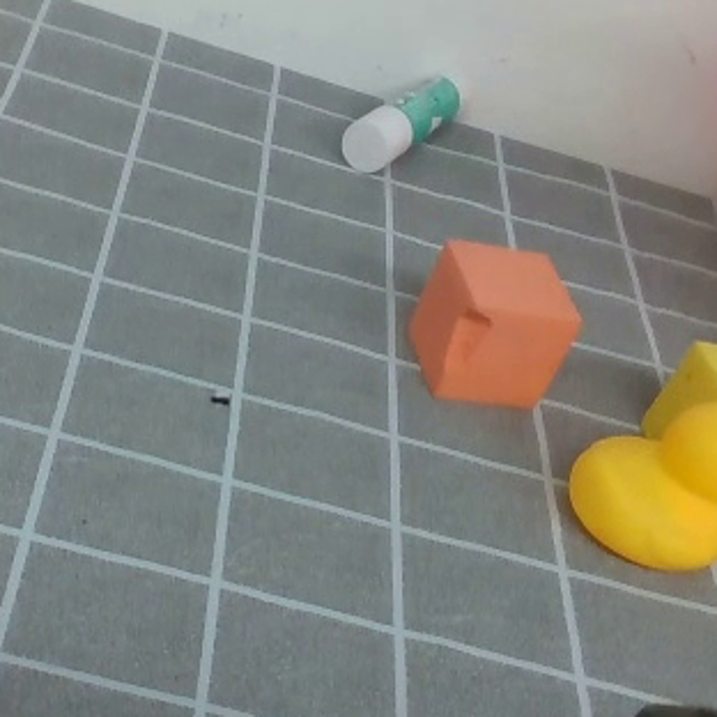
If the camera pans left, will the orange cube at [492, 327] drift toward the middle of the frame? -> no
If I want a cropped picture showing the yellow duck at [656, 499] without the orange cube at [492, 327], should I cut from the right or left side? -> left
